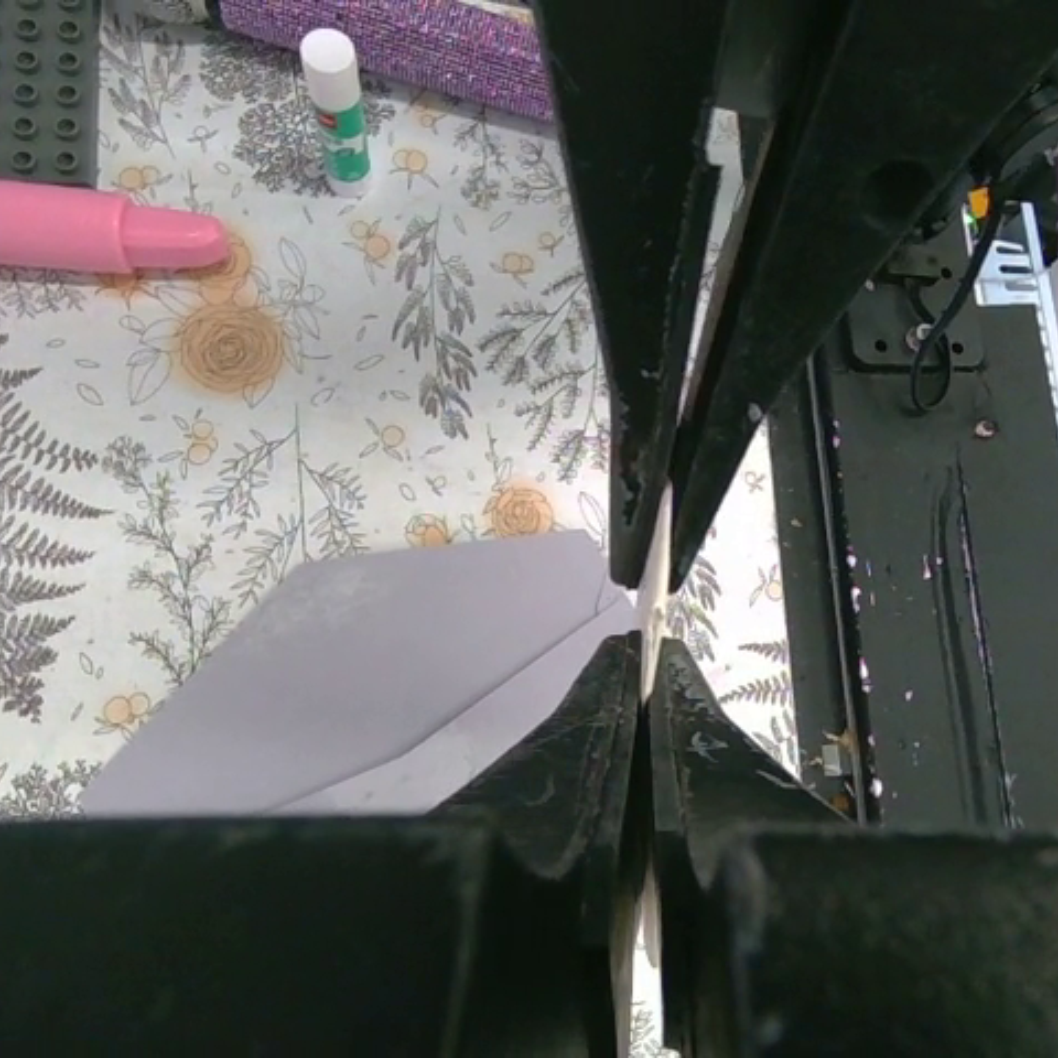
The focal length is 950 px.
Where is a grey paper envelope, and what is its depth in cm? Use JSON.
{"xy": [397, 633], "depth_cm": 38.2}
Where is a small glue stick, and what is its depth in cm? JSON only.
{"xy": [333, 78], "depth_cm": 35.2}
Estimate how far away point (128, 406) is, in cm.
38.3
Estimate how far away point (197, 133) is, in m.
0.416
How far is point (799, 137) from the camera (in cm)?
9.6
